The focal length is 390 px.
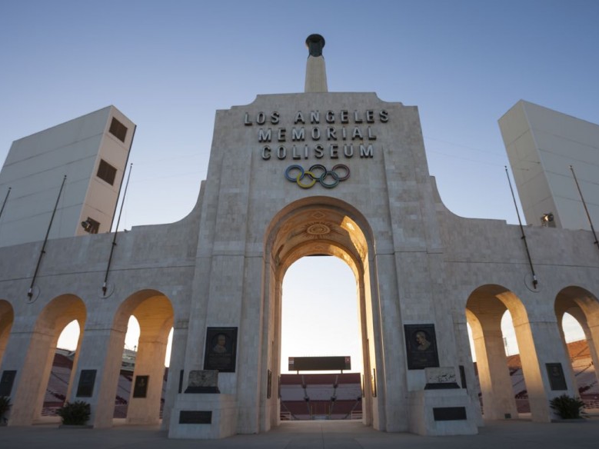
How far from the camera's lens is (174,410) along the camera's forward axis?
649 inches

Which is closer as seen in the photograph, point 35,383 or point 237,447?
point 237,447

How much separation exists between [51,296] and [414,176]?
23645mm

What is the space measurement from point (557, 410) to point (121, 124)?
130 feet

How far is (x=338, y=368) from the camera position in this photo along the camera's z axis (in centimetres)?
6096

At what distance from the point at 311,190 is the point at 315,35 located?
20.9 meters

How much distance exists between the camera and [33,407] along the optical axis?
77.3 feet

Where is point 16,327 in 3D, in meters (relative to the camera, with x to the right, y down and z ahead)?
(-17.19, 6.25, 24.76)

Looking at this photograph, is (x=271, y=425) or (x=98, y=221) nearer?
(x=271, y=425)

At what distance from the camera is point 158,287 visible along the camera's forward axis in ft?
78.8

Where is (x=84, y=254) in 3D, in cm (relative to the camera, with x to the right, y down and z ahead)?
(-1375, 194, 2582)

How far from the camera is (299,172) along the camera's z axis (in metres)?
24.8

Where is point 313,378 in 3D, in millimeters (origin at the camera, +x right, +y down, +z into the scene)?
(2259, 24336, 61786)

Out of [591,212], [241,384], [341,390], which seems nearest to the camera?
[241,384]

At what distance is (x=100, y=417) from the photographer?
21.9 metres

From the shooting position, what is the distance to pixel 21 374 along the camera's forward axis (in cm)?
2341

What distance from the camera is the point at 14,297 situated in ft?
85.1

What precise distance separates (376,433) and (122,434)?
11.4m

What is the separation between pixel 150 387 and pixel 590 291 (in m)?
30.4

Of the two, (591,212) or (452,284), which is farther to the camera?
(591,212)

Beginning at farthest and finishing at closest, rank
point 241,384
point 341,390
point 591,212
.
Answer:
1. point 341,390
2. point 591,212
3. point 241,384

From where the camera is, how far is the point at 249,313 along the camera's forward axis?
2145 cm

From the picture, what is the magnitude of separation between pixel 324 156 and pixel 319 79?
478 inches
